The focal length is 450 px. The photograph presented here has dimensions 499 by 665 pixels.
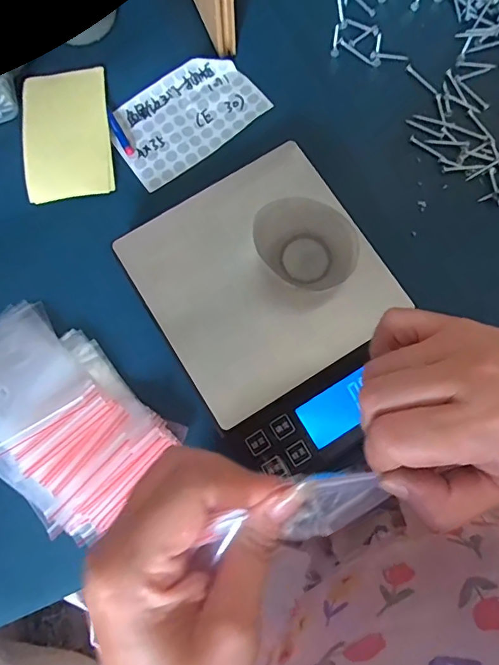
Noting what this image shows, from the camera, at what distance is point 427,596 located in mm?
265

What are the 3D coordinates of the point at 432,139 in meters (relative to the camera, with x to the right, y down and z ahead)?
(0.150, -0.159, 0.373)

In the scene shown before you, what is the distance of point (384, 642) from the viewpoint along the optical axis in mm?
244

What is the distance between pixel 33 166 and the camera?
1.203 feet

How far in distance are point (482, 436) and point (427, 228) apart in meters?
0.239

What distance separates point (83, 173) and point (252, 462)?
0.262 metres

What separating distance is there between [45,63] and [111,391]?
28.6 centimetres

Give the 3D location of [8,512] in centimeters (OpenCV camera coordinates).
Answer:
(-20.1, 15.0, 37.8)

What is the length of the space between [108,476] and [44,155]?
0.259 m

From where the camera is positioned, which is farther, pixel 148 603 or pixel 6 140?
pixel 6 140

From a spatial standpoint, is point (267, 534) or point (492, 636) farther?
point (492, 636)

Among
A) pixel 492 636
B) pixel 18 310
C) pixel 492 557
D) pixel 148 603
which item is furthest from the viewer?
pixel 18 310

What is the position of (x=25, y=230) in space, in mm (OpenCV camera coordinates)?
(-178, -81, 361)

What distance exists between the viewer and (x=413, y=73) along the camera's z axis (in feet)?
1.266

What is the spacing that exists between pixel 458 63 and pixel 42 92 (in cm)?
35.1

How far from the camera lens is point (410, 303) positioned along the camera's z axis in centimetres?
31.5

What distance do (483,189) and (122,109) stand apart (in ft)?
0.988

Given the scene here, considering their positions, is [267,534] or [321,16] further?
[321,16]

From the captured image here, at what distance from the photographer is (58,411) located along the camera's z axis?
1.050 ft

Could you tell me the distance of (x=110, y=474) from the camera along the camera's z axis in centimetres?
30.1

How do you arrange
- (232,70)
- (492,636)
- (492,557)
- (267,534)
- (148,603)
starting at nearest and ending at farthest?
1. (148,603)
2. (267,534)
3. (492,636)
4. (492,557)
5. (232,70)

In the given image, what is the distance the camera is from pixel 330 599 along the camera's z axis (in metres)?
0.296

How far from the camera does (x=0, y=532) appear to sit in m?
0.366
